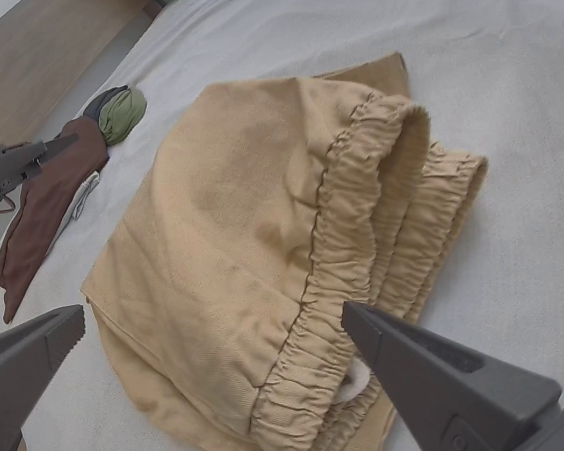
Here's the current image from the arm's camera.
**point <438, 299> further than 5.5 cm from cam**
yes

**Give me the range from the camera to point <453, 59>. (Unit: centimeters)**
15.9 cm

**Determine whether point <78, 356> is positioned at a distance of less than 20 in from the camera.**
yes

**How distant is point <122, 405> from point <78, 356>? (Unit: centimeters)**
8.7 cm

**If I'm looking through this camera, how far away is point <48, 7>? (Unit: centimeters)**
59.3 cm

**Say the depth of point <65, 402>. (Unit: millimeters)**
191 mm

